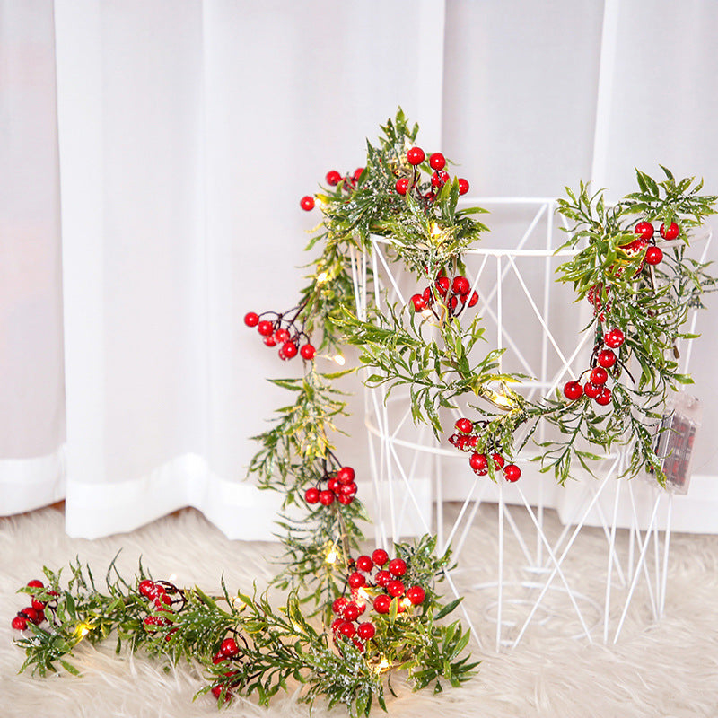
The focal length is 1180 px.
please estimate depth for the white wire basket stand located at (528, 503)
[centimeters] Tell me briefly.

Measured from the camera, the white wire basket stand located at (528, 503) is 113.3 centimeters away.

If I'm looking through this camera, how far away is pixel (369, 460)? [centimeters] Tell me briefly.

Relative to the camera, pixel (369, 460) sits at a depth of 110.4 centimeters.

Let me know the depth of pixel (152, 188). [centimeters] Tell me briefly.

From the viewpoint of this photo, pixel (152, 188) is 108.4 centimeters away.

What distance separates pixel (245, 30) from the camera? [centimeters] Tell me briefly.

Pixel (245, 30) is at a depth of 102.8 centimeters.

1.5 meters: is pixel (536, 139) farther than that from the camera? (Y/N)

N

